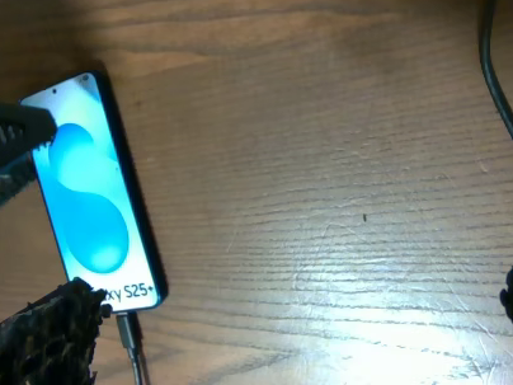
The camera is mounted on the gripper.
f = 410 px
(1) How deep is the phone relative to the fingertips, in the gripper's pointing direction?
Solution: Approx. 166mm
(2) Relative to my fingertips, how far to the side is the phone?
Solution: 132mm to the left
